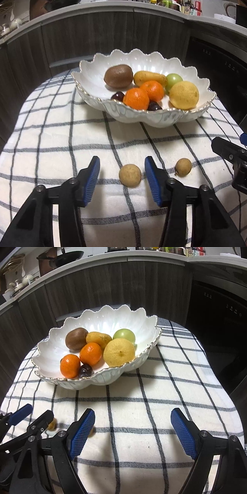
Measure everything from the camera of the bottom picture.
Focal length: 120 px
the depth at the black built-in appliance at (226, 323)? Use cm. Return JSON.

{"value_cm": 31.2}

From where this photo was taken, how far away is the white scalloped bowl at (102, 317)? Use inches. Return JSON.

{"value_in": 12.8}

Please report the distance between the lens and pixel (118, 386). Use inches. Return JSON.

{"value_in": 8.1}

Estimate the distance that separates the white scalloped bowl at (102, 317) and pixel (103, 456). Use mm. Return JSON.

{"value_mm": 340}

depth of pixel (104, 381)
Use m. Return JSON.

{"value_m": 0.158}

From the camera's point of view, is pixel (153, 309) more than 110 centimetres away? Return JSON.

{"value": false}

